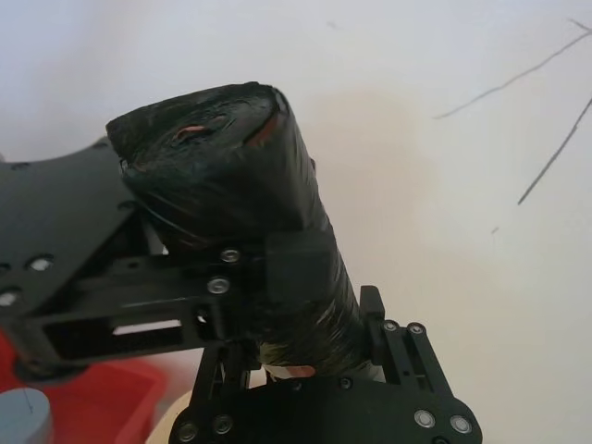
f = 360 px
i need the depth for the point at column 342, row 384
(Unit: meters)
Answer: 0.110
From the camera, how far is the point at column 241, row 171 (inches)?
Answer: 3.2
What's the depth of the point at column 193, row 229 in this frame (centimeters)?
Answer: 8.8
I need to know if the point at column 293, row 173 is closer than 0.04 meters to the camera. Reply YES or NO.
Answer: NO
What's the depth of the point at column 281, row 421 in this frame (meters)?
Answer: 0.101
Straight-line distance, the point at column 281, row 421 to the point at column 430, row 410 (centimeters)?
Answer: 4.2
